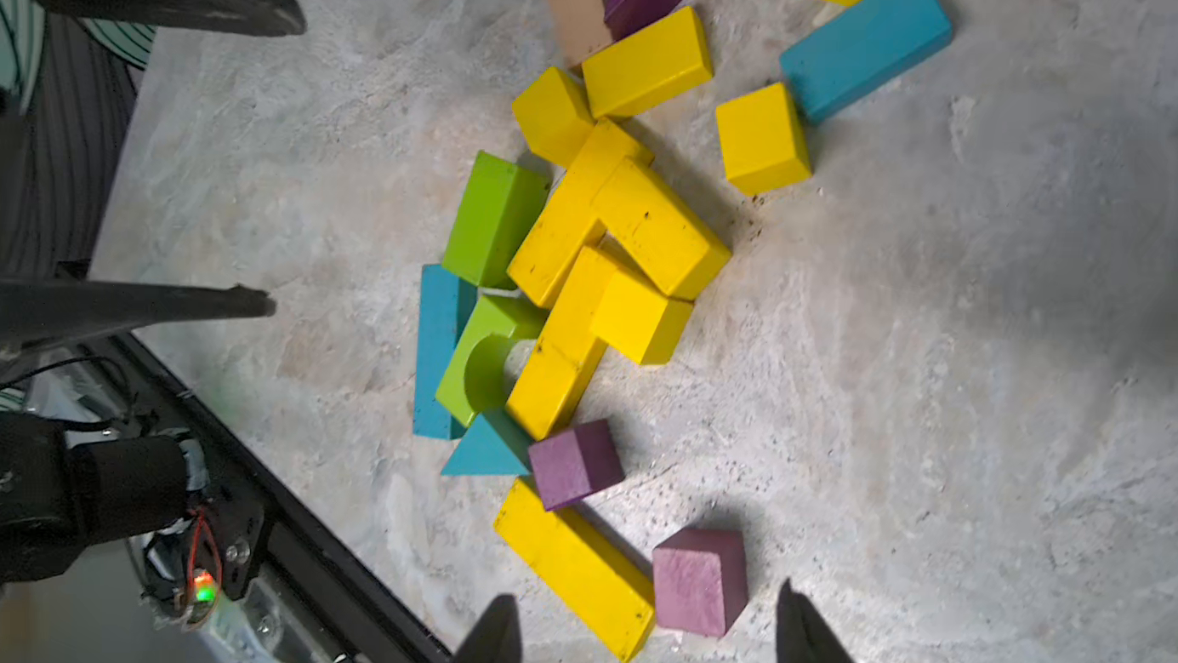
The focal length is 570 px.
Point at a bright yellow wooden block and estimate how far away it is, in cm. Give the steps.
Location: (566, 551)
Edges: (509, 491), (648, 634)
Span in pixels = √((648 - 509)² + (634 - 491)²) = 199 px
Physical span ≈ 9.0 cm
Depth = focal length × physical span / span in pixels = 570 × 9.0 / 199 = 25.8 cm
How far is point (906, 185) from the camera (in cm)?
23.6
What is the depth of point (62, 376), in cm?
52.5
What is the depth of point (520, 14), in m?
0.329
